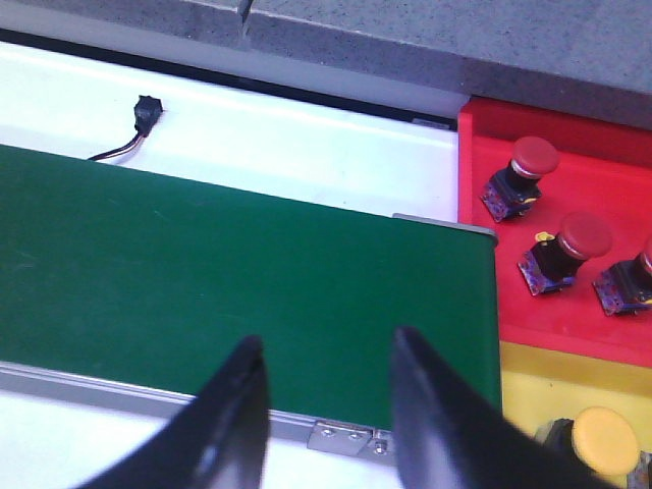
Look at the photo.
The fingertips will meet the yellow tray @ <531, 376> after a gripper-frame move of 15.2cm to the right, 16.4cm down and 22.1cm forward.
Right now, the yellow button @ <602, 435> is 24.6cm from the gripper tips.
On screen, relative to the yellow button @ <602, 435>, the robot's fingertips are higher.
